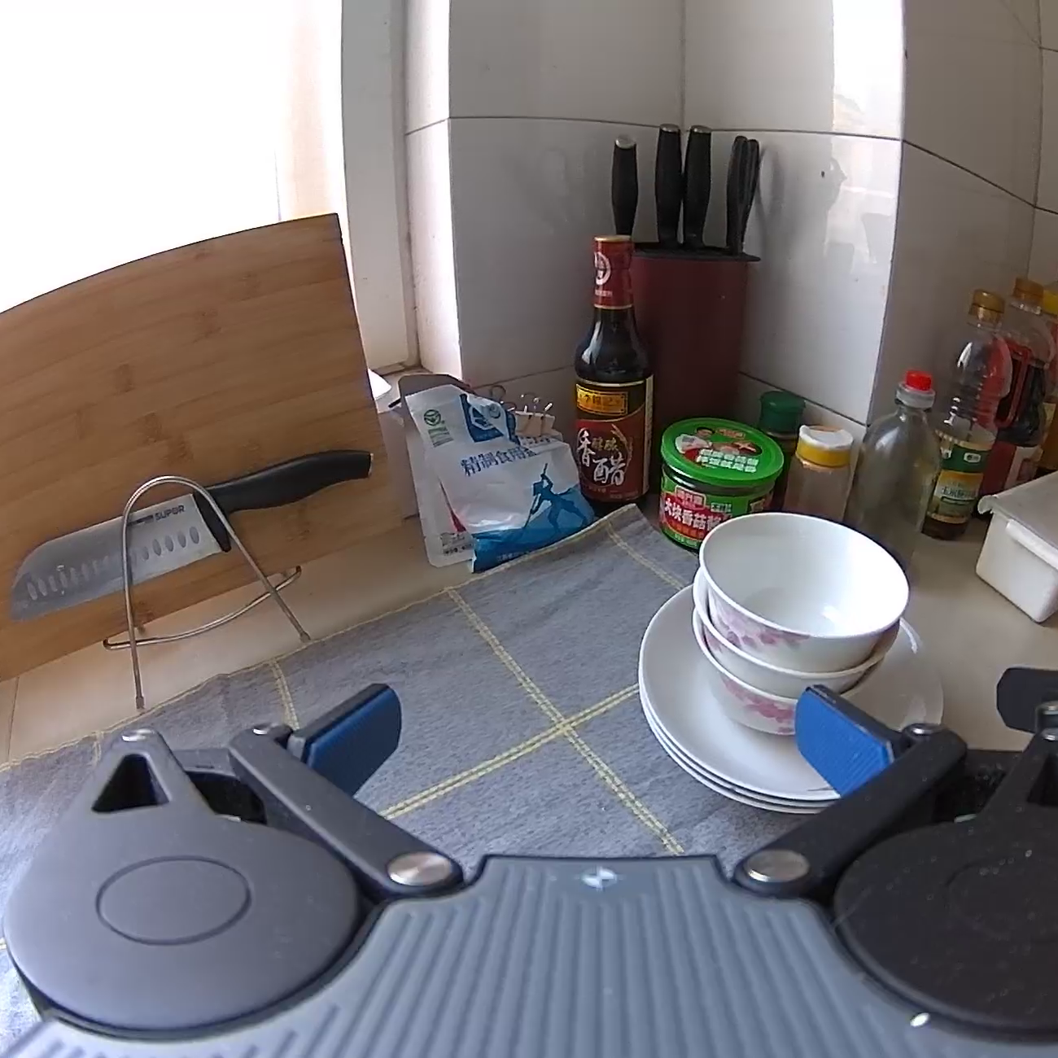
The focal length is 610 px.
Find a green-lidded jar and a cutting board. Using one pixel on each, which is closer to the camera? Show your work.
Green-lidded jar: at (720, 465), depth: about 46.5 cm
Cutting board: at (209, 361), depth: about 33.8 cm
Depths: 33.8 < 46.5
Closer: cutting board
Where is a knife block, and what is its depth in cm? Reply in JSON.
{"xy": [688, 295], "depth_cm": 48.1}
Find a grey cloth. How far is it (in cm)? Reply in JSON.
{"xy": [526, 747], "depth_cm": 33.1}
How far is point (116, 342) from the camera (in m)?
0.30
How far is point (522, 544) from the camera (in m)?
0.47
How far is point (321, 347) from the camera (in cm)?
38.1
